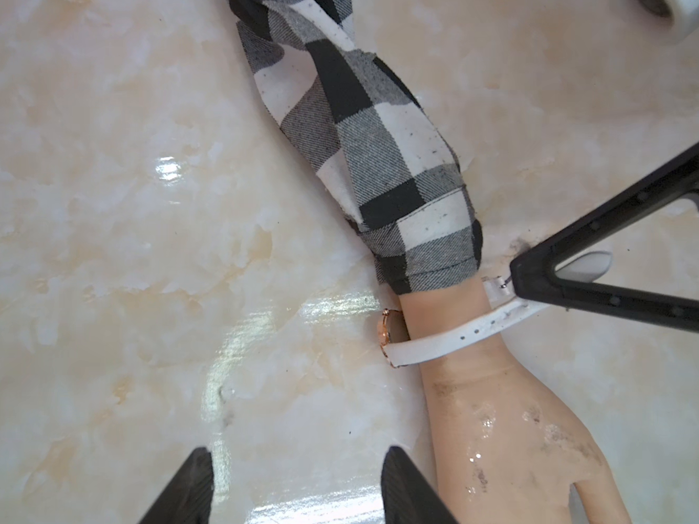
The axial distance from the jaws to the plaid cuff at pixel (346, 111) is 11 cm.
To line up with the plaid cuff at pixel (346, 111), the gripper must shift right.
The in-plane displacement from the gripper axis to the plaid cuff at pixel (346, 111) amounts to 2 cm to the right and 7 cm up.
